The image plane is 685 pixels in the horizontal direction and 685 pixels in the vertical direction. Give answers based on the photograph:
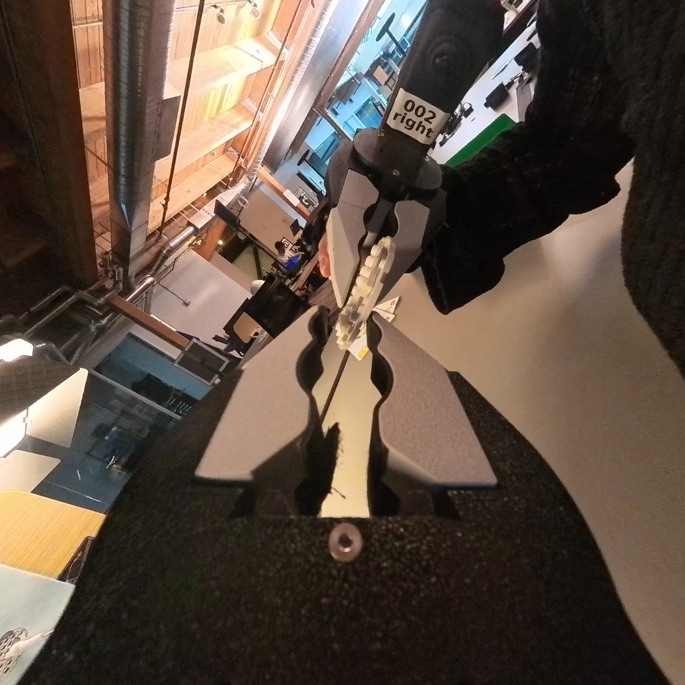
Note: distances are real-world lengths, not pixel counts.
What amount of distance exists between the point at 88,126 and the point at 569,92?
160.95 inches

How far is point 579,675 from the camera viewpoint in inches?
1.46

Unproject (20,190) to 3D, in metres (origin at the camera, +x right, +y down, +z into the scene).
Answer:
(-3.277, -1.549, 2.925)

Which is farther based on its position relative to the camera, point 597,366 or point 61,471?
point 61,471

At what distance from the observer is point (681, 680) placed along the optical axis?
0.458 ft

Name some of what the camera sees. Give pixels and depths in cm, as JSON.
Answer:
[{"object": "lego assembly", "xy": [365, 282], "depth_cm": 14.5}]

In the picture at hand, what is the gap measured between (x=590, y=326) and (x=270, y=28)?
23.427 ft

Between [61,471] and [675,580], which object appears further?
[61,471]

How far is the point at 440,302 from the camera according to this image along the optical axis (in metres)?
0.328

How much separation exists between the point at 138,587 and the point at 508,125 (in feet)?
2.587

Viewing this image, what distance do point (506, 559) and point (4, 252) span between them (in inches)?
186.33

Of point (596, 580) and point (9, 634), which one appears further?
point (9, 634)

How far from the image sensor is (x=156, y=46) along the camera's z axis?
211.1 centimetres

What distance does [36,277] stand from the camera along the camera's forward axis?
12.417 ft

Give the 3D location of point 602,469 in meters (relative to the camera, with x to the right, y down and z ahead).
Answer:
(0.190, 0.093, 0.210)

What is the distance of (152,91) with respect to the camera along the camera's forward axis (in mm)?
2358

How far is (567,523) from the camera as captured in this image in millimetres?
56

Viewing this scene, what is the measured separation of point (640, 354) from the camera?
234mm
